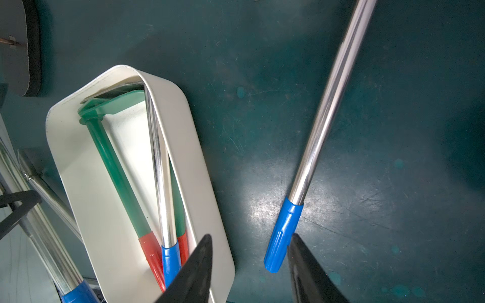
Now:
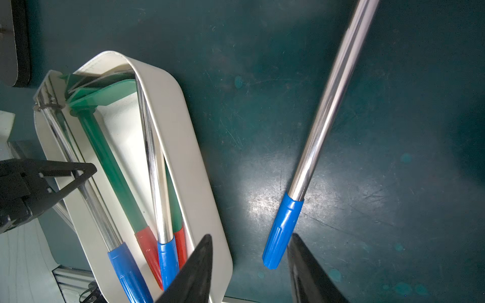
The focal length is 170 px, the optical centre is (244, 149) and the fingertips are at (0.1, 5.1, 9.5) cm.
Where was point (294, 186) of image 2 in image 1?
[294, 190]
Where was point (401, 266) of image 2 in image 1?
[398, 269]
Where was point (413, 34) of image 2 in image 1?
[402, 50]
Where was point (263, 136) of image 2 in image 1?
[264, 143]
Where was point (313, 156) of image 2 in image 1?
[311, 161]
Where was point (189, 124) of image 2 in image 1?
[194, 132]
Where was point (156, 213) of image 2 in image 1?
[160, 218]
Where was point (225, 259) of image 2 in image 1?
[227, 263]
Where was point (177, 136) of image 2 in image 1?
[183, 144]
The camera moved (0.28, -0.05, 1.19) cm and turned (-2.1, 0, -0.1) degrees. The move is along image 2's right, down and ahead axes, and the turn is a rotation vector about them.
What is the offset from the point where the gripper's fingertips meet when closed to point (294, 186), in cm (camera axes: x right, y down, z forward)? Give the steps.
Match in image 1: (294, 190)
Lens distortion: small
Without the rotation = (294, 190) rotated by (2.1, 0, 0.1) degrees = (294, 184)
Shift in y = 184 − 186 = -2 px, too small to triangulate
Depth by eye ≈ 21.2 cm
Right of the camera ≈ 6.2 cm
Down from the camera ≈ 4.3 cm
Offset = (right, down, depth) − fingertips = (6.2, 4.3, 21.2) − (0.1, 5.1, 9.5) = (6.1, -0.8, 11.7) cm
Is that point where the fingertips would close? no
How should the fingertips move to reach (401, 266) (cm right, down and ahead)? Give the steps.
Match in image 1: (398, 269)
Lens distortion: small
Without the rotation = (398, 269) rotated by (2.1, 0, 0.1) degrees = (394, 260)
Shift in x = 394 − 401 = -7 px, too small to triangulate
Depth by eye ≈ 20.4 cm
Right of the camera ≈ 18.8 cm
Down from the camera ≈ 13.2 cm
Offset = (right, down, depth) − fingertips = (18.8, 13.2, 20.4) − (0.1, 5.1, 9.5) = (18.7, 8.1, 10.9) cm
Is that point where the fingertips would close? no
